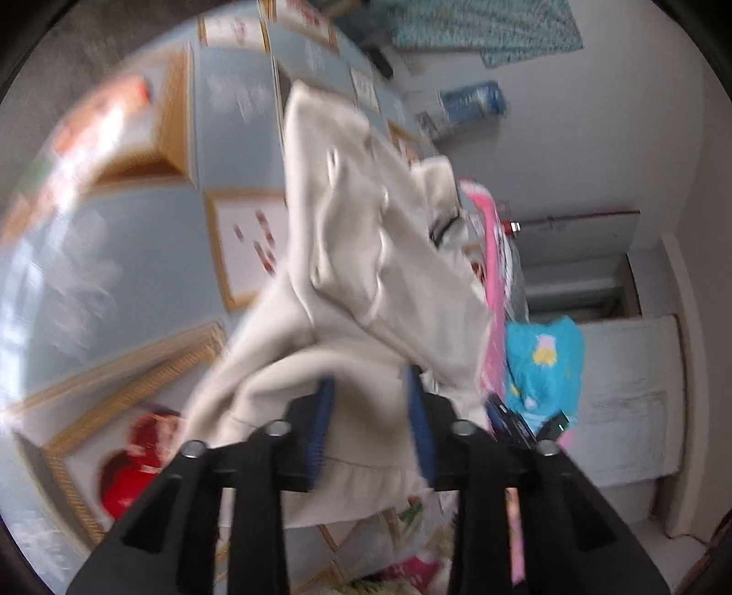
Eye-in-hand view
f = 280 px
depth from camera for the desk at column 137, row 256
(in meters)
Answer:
Looks like 0.094 m.
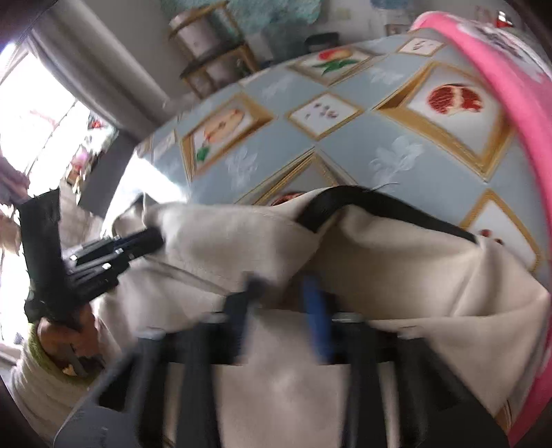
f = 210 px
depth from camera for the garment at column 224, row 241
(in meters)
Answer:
Looks like 0.133 m.
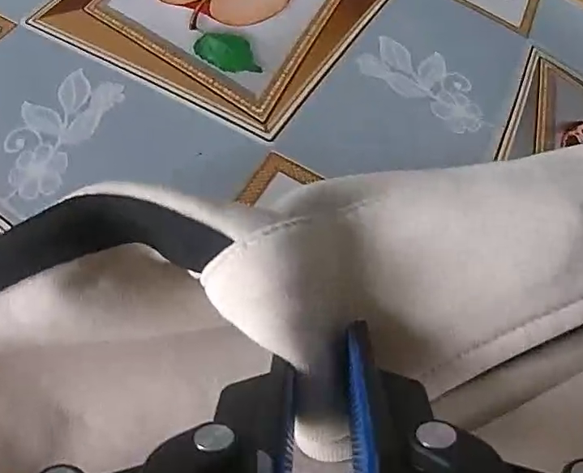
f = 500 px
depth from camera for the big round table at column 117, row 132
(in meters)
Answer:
Looks like 0.169 m.
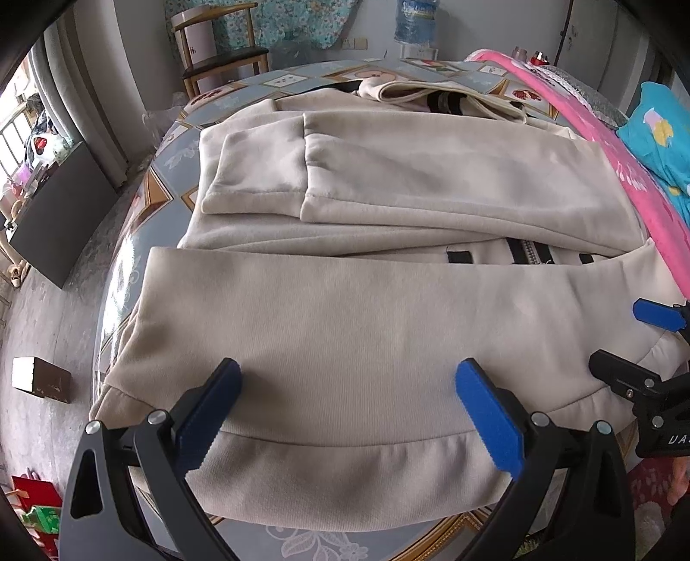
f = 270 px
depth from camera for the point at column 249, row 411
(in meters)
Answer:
Looks like 0.103 m.
